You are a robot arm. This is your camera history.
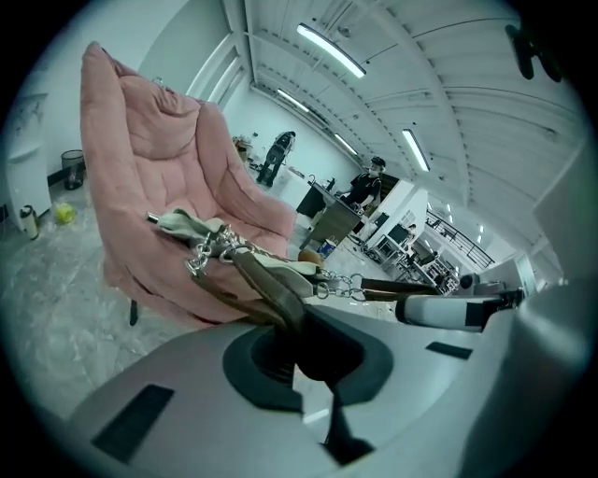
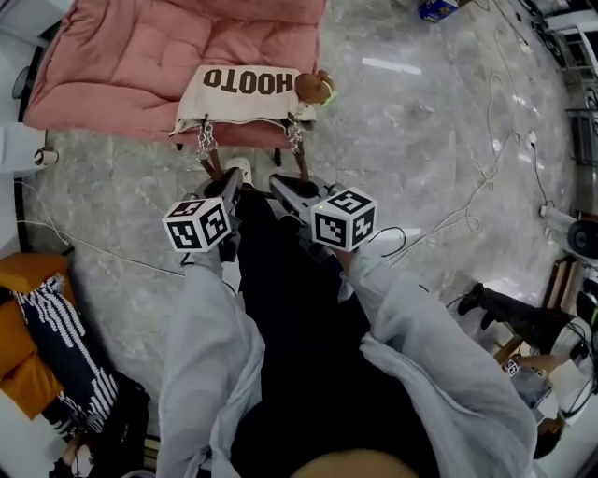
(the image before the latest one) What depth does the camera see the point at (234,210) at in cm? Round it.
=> 59 centimetres
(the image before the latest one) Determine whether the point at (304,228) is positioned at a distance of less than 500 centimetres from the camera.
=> yes
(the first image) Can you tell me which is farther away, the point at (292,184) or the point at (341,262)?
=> the point at (292,184)
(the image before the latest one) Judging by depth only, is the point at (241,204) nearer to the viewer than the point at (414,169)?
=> yes
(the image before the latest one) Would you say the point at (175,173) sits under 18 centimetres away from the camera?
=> no
